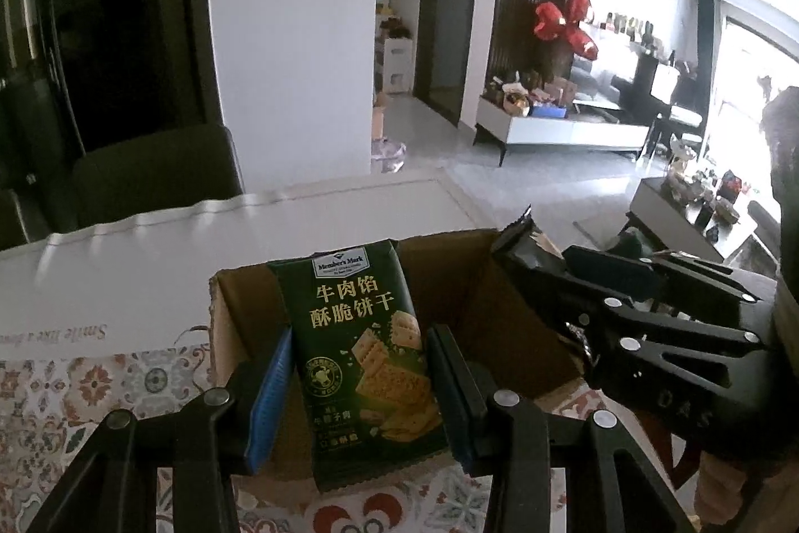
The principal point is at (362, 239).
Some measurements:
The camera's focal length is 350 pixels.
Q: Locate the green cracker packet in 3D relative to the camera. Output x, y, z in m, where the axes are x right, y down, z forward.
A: 0.004, 0.054, 0.104
